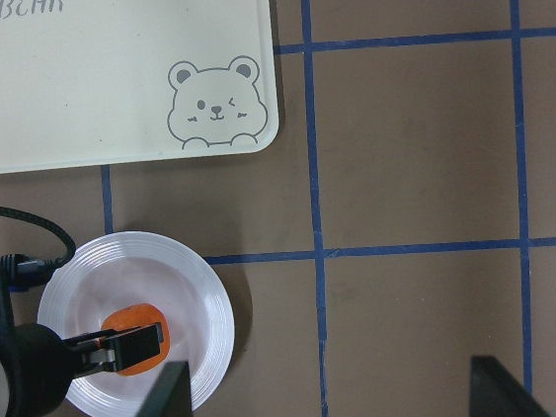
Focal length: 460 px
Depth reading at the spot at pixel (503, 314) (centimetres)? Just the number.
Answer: 53.0
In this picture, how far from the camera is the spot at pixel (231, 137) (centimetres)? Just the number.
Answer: 53.2
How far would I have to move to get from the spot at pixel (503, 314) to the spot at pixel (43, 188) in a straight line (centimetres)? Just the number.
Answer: 56.0
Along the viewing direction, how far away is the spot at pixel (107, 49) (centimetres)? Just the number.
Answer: 53.4
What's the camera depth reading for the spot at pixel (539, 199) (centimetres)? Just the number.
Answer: 51.9
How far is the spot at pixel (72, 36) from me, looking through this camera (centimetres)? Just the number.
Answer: 53.6
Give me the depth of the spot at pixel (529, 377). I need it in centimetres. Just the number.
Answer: 53.3
